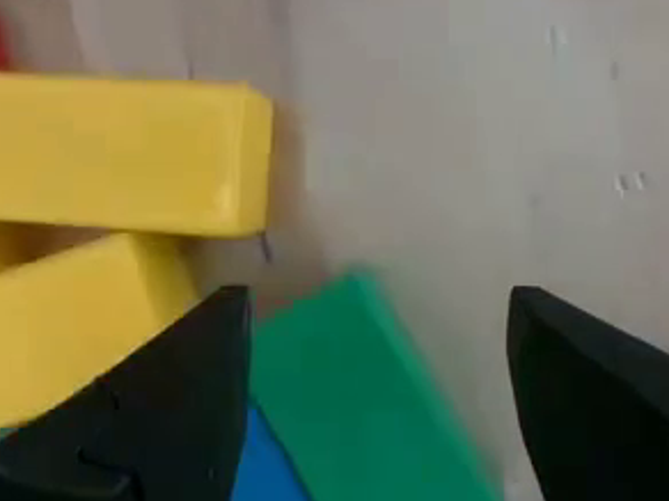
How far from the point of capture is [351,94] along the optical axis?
164mm

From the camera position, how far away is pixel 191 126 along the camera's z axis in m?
0.141

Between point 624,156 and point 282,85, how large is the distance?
0.250 ft

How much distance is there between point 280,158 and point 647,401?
0.110 metres

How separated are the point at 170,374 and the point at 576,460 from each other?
4.6cm

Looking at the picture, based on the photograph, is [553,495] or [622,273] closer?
[553,495]

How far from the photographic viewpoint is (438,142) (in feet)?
0.535

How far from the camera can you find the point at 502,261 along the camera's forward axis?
16.3cm

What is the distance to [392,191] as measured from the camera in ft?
0.540

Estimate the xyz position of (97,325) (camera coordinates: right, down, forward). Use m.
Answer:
(-0.046, 0.015, 0.146)

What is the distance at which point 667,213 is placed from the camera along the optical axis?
0.159 m

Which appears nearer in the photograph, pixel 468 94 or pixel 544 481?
pixel 544 481

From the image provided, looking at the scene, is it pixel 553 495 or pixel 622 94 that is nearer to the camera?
pixel 553 495

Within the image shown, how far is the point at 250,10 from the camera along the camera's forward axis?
0.166 m

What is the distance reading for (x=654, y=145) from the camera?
158 millimetres

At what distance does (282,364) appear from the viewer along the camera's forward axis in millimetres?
145

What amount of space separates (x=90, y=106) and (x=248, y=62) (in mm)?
40

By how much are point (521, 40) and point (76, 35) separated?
10.2 centimetres

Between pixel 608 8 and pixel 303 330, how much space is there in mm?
95

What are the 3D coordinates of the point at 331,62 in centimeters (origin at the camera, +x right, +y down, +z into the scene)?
(-0.1, -4.2, 16.4)

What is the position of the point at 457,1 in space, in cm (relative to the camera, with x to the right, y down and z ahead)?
(2.7, -5.5, 16.0)
